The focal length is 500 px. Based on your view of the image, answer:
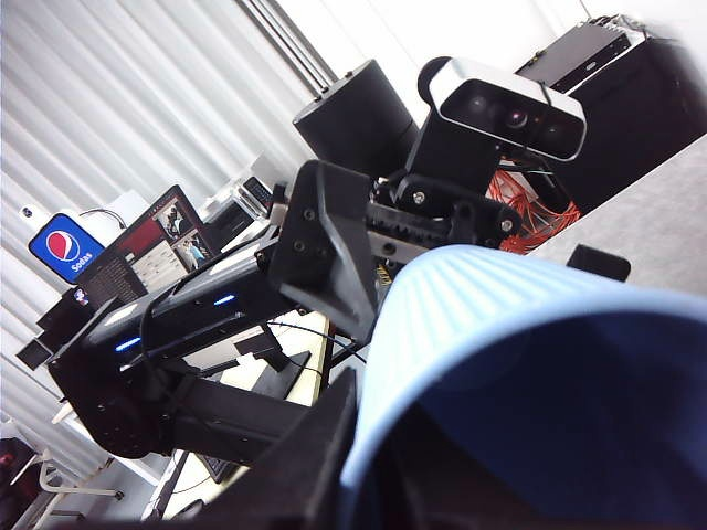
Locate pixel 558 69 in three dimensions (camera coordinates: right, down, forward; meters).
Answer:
(0.610, -0.608, 1.568)

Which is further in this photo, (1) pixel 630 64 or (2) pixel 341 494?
(1) pixel 630 64

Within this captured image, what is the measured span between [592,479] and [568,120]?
0.158 m

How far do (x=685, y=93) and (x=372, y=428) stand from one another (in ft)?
5.813

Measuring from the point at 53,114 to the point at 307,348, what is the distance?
7.225ft

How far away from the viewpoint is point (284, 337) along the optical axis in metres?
1.268

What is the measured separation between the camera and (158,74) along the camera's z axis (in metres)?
2.406

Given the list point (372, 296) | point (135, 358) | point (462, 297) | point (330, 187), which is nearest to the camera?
point (462, 297)

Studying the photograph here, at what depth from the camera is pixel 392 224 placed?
244 mm

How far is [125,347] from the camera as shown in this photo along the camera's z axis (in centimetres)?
40.7

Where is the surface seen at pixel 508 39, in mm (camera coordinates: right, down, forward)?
(592, -912, 2040)

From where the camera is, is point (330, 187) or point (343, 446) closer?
point (343, 446)

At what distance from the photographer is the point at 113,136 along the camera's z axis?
8.389 ft

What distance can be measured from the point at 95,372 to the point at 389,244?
301mm

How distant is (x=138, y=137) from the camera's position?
2.552 metres

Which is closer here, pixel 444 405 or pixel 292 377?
pixel 444 405

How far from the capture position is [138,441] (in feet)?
1.397

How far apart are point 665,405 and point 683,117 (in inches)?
67.81

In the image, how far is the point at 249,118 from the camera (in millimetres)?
2487

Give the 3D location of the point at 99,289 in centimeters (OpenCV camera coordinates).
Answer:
(-56.3, 5.7, 107.6)

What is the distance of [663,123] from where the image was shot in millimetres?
1519

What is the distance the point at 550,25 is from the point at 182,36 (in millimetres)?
1615

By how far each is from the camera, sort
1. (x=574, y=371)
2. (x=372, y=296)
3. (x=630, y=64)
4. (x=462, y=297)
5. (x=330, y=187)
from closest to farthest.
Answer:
1. (x=462, y=297)
2. (x=574, y=371)
3. (x=372, y=296)
4. (x=330, y=187)
5. (x=630, y=64)
